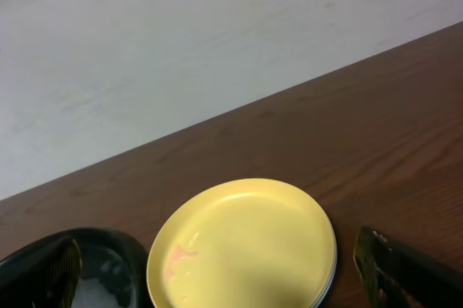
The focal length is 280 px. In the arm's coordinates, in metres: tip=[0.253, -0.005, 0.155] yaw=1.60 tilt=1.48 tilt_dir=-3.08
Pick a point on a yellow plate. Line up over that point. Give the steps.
Yellow plate: at (243, 253)
Going straight down, the gripper lands: below the picture
Error right in the picture ≈ -0.024 m
Error up in the picture ≈ 0.134 m
Picture right, in the arm's axes = (cos(yaw), sin(yaw)) = (cos(1.60), sin(1.60)) = (-0.029, 1.000)
Picture up, in the arm's axes = (-sin(yaw), cos(yaw)) = (-1.000, -0.029)
Move = error right * picture right + error up * picture up = -0.024 * (-0.029, 1.000) + 0.134 * (-1.000, -0.029) = (-0.133, -0.028) m
Target = tip + move = (0.253, -0.005) + (-0.133, -0.028) = (0.120, -0.033) m
Distance to move = sqrt((-0.133)^2 + (-0.028)^2) = 0.136 m
Lined up before moving (within 0.02 m)? 0.136 >= 0.02, so no
